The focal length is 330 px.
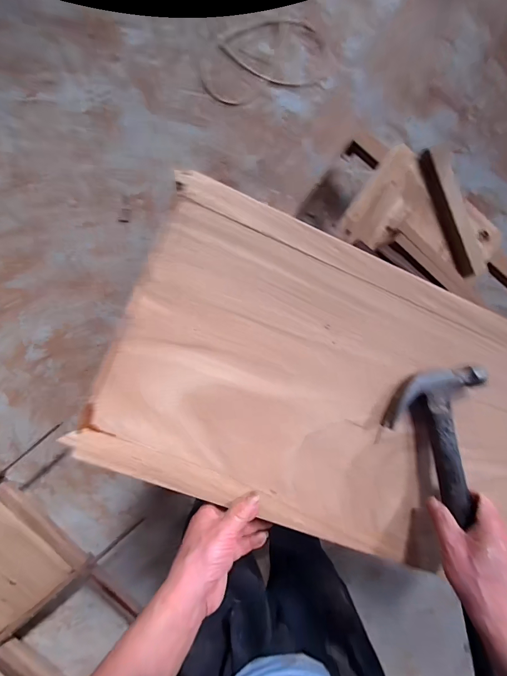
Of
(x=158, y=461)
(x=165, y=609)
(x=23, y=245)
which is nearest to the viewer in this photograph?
(x=165, y=609)

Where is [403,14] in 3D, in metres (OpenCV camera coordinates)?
(0.468, -1.005, 1.037)

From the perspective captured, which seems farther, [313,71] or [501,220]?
[501,220]

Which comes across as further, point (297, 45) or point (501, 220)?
point (501, 220)

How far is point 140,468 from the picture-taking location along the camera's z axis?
14.97 inches

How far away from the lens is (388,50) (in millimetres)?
1082

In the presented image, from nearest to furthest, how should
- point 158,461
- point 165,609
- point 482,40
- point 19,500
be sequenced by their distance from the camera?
point 165,609, point 158,461, point 19,500, point 482,40

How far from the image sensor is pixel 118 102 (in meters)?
1.037

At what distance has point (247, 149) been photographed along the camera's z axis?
3.777 feet

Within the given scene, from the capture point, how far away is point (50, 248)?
40.89 inches

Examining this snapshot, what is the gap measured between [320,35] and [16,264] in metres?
1.208

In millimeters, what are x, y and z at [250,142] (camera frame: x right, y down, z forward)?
(-11, -675, 1148)

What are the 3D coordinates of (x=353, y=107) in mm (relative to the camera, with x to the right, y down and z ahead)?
(343, -787, 1139)

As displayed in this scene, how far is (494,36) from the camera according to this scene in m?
1.163

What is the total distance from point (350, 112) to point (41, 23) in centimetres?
98.8

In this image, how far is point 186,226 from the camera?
0.375 metres

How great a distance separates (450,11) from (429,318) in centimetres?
126.1

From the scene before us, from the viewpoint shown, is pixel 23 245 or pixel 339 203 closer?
pixel 23 245

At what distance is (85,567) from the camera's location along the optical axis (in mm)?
960

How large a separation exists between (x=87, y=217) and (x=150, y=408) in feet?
3.003

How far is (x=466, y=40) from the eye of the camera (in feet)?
3.578

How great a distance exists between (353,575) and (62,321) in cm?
138.4

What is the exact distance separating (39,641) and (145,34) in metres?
1.865
